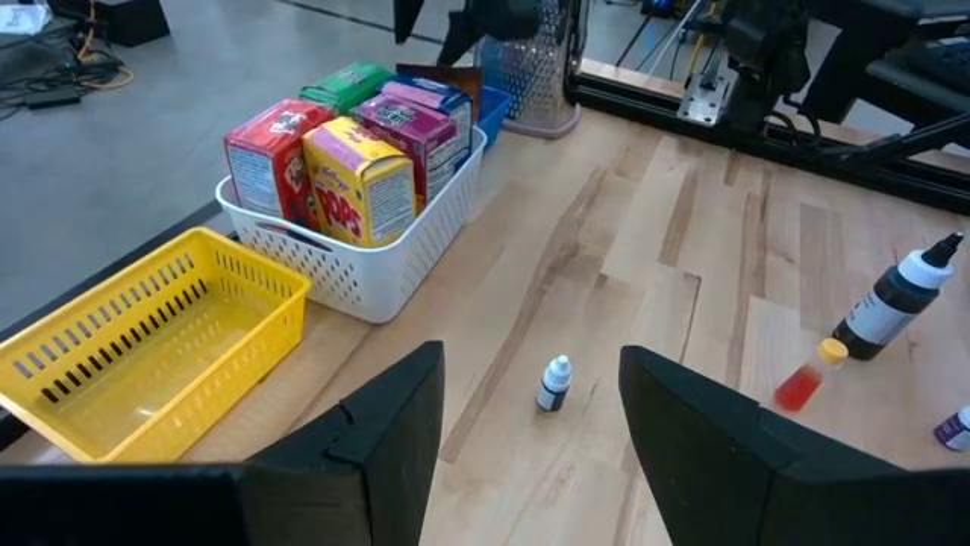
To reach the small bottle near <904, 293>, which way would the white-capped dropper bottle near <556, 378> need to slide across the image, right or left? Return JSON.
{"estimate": "right"}
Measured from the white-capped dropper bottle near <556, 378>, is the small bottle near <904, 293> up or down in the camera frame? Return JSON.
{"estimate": "up"}
